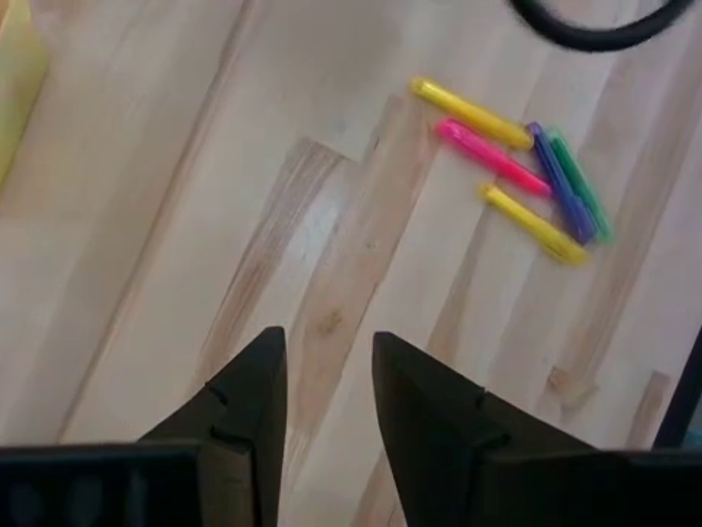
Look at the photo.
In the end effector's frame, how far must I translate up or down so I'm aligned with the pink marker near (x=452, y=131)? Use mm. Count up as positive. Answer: +35
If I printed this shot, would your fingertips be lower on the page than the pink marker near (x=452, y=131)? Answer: yes
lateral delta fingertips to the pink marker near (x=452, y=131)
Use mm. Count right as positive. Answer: +90
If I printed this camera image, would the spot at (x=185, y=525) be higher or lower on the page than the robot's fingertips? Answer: lower
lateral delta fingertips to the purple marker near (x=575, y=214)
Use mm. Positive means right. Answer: +173
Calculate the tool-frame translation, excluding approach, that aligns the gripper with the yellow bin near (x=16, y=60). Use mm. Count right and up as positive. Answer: -143, +72
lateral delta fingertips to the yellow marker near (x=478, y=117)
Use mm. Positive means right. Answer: +106
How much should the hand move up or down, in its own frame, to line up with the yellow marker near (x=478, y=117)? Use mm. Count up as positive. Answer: +43
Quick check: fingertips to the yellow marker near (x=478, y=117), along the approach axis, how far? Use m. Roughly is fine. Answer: 0.21
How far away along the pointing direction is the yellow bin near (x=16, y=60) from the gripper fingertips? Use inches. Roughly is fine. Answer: 6
